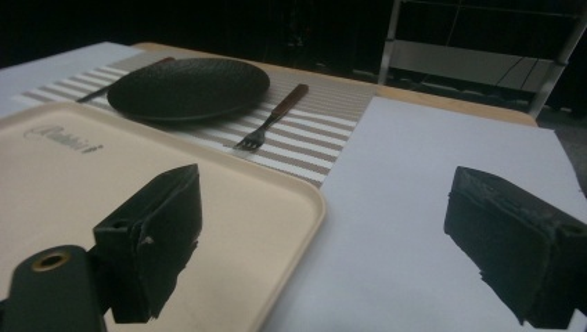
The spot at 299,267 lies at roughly 8.2 in from the camera.
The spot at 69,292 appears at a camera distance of 2.0 in.
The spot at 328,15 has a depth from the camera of 74.1 in.
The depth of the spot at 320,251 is 8.6 in.
